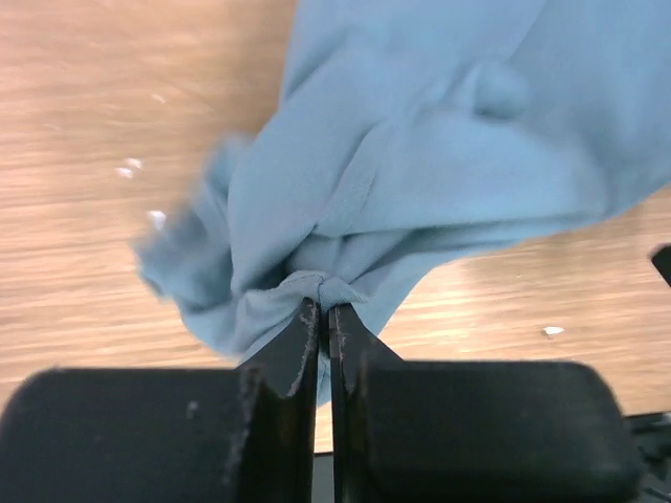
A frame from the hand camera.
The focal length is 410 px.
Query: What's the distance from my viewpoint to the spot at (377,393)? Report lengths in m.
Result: ~0.038 metres
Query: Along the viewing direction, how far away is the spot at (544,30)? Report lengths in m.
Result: ~0.258 metres
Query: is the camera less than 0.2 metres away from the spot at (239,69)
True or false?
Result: false
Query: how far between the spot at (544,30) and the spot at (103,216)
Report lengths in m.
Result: ~0.337 metres
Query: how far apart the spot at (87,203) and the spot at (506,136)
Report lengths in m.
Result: ~0.304 metres
